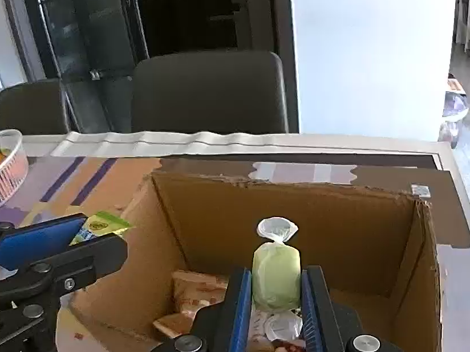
The horizontal direction the pale green twist-wrapped candy must move in the image to reach the tall brown cardboard box located at (370, 238) is right.
the tall brown cardboard box located at (370, 238) is the destination; in depth from the camera, the pale green twist-wrapped candy goes farther
